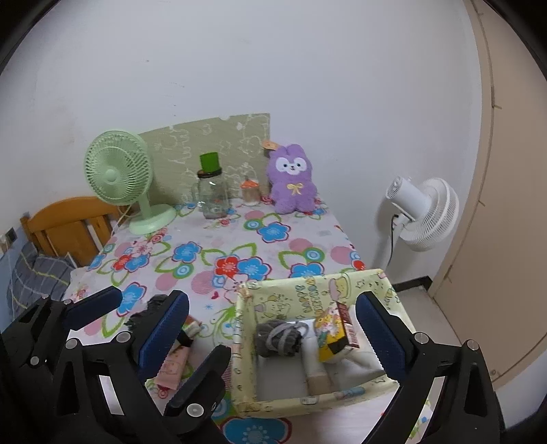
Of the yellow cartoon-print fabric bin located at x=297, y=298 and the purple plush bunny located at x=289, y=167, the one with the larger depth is the purple plush bunny.
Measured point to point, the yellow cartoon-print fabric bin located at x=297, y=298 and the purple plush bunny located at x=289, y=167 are 16.7 in apart.
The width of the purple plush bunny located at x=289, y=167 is 4.6 in.
